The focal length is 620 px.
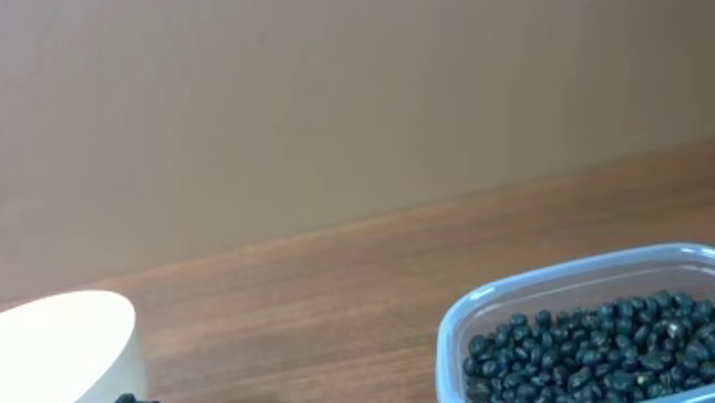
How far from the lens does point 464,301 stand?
32.6 centimetres

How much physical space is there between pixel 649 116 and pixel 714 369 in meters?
0.37

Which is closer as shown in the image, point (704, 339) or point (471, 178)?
point (704, 339)

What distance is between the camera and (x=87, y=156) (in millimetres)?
650

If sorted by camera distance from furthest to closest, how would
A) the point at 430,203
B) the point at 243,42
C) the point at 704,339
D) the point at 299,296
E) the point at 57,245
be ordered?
the point at 57,245 > the point at 430,203 > the point at 243,42 > the point at 299,296 > the point at 704,339

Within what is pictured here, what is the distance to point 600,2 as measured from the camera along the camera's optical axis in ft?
1.75

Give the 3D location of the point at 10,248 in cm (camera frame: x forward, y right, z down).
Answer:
(70.7, -36.7, 5.1)

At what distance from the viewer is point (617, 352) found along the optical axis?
288mm

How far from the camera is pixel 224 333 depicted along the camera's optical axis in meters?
0.52

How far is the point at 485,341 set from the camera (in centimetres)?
31.9

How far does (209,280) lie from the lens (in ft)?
2.04

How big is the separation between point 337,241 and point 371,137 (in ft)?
0.35

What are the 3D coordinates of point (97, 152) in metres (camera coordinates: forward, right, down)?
(0.646, -0.254, -0.049)

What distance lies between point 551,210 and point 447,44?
7.11 inches

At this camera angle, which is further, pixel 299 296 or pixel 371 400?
pixel 299 296

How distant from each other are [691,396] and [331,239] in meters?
0.44

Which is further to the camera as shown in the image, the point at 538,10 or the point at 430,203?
the point at 430,203

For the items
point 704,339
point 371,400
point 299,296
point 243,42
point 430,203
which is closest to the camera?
point 704,339

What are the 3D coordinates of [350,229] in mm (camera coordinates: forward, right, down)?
(636, -5, 29)

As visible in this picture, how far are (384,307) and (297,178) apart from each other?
20.4cm

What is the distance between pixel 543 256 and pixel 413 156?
0.19 m

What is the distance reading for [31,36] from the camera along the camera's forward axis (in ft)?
1.97

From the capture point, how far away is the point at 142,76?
60.6 cm
